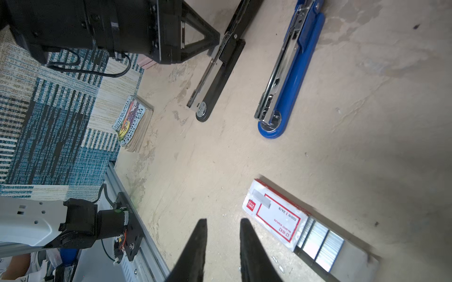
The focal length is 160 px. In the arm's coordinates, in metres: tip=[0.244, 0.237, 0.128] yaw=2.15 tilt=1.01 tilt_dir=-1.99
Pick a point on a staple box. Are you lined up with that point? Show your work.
Staple box: at (273, 217)
Where the gripper would land if lowered straight down: (285, 214)
Offset right in the image ≈ -0.013 m
Offset up in the image ≈ -0.003 m
Image right, in the arm's axes = (cos(yaw), sin(yaw)) = (cos(2.15), sin(2.15)) = (-0.547, 0.837)
Image up, in the arm's axes = (-sin(yaw), cos(yaw)) = (-0.837, -0.547)
Move = offset right * image right + offset up * image up = -0.013 * (-0.547, 0.837) + (-0.003) * (-0.837, -0.547) = (0.010, -0.009) m
Goal = tip + move = (0.244, 0.237) + (0.010, -0.009) = (0.254, 0.228) m
Length of the move = sqrt(0.010^2 + (-0.009)^2) = 0.013 m
Lined up (within 0.02 m)? 0.013 < 0.02, so yes
